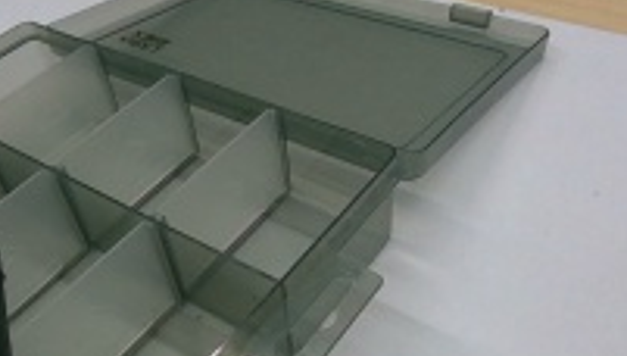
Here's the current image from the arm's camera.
Query: What distance separates pixel (294, 185) from the camera?
Result: About 26.5 cm
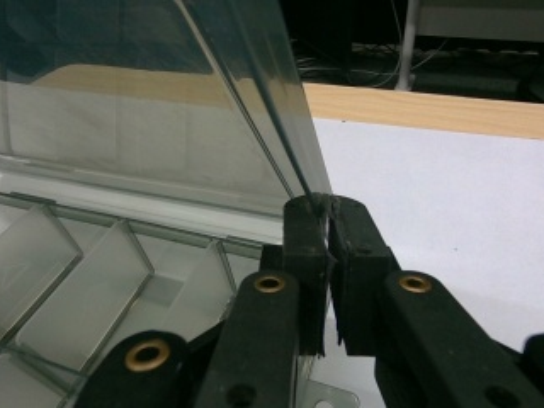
Query: What distance separates pixel (459, 70) from the camera?
Result: About 162.7 cm
